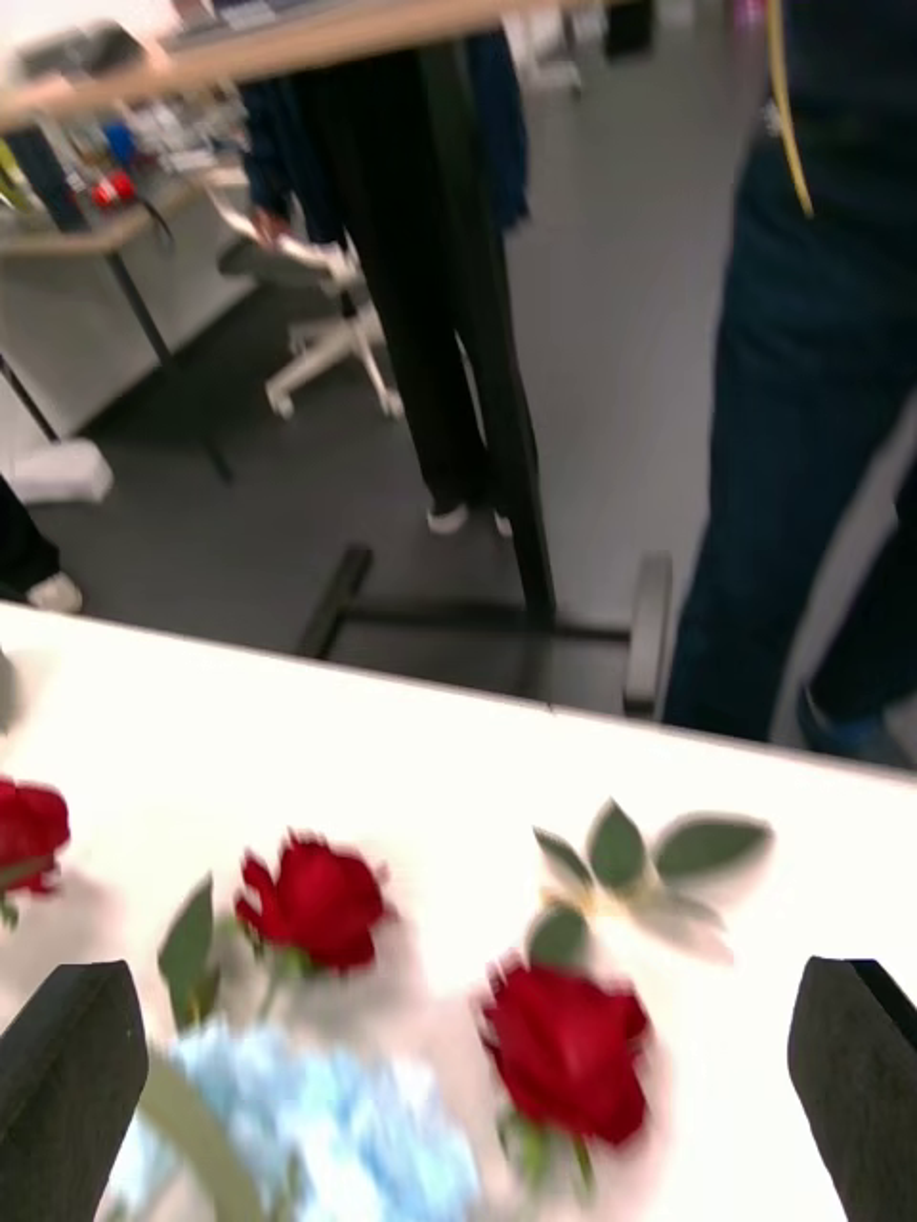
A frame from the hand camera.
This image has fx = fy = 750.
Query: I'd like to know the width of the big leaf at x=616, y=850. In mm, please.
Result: Around 38 mm.
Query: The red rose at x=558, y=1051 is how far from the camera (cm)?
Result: Around 33.0 cm.
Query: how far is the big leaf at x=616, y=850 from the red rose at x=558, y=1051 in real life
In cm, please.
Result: Around 13.3 cm.
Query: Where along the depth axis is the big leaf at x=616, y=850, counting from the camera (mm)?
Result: Around 441 mm.
